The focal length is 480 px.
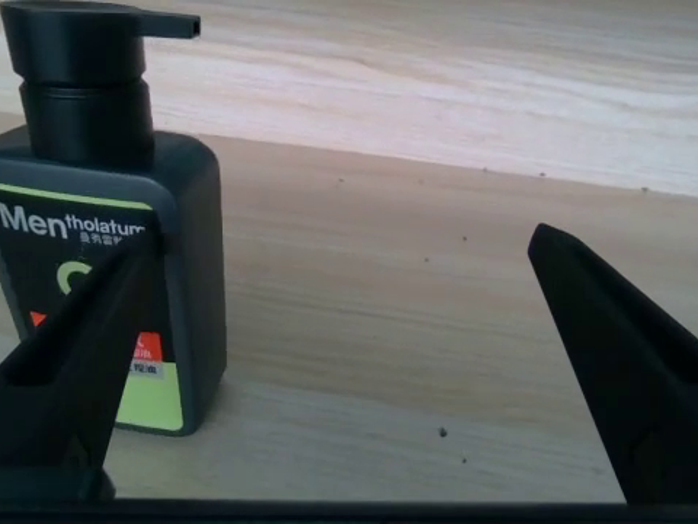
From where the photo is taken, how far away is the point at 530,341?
0.246m

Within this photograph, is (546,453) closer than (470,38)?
Yes

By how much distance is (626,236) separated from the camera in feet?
1.149

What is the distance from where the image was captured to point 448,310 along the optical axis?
259 millimetres

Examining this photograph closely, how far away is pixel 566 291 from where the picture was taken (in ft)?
0.363

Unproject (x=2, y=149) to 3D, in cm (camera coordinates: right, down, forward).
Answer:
(-10.2, -3.3, 13.2)

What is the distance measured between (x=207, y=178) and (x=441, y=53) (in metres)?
0.313

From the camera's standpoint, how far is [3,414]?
0.064m

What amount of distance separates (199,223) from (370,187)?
0.819 ft

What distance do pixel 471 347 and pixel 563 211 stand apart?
0.190 meters

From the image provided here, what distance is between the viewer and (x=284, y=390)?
0.672 ft

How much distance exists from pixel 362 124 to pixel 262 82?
0.325 feet

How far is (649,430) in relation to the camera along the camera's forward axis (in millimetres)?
83

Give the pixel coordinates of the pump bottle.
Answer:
[105, 262]

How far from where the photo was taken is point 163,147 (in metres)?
0.145

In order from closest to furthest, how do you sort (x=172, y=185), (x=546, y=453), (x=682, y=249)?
1. (x=172, y=185)
2. (x=546, y=453)
3. (x=682, y=249)

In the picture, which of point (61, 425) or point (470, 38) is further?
point (470, 38)

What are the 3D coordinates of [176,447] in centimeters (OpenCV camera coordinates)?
(-6.6, 7.1, 17.7)
